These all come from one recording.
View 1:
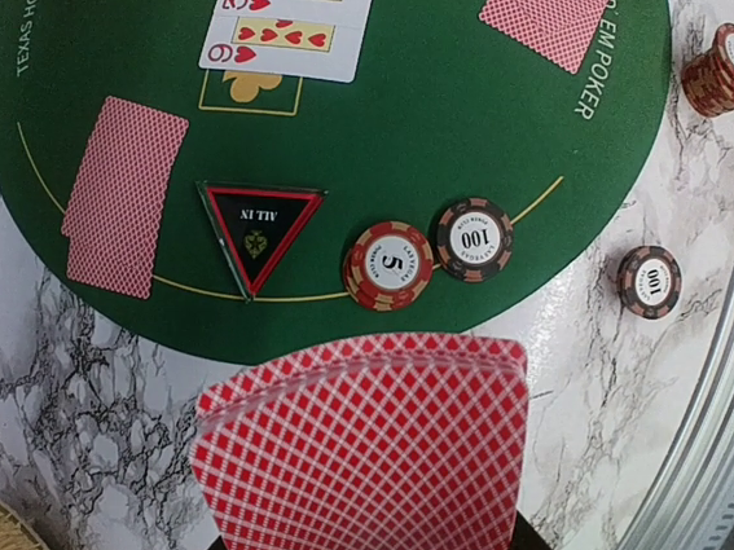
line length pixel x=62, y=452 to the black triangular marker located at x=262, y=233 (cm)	21.9
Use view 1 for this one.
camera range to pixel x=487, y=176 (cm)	21.7
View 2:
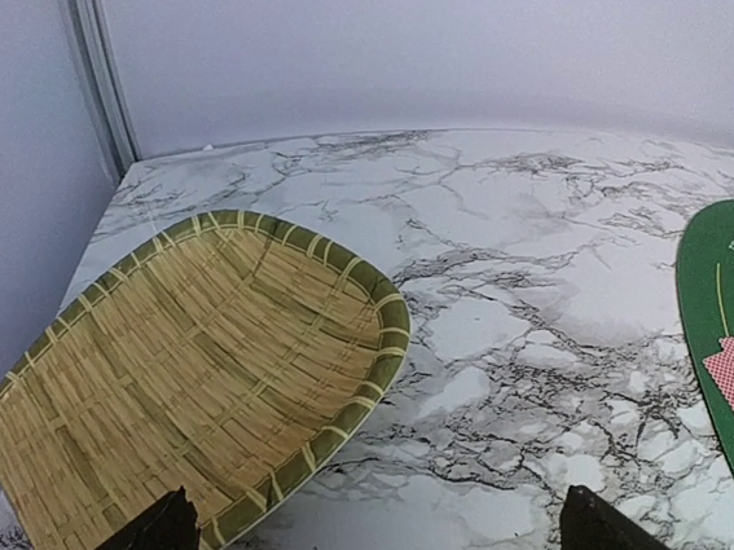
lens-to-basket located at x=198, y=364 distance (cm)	21.0
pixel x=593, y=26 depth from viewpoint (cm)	36.2
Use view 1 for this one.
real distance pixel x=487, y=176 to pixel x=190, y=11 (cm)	19.5
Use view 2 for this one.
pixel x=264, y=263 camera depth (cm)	24.3
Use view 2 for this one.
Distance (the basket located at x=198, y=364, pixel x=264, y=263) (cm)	6.8
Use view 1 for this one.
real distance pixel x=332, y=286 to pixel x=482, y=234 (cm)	8.0
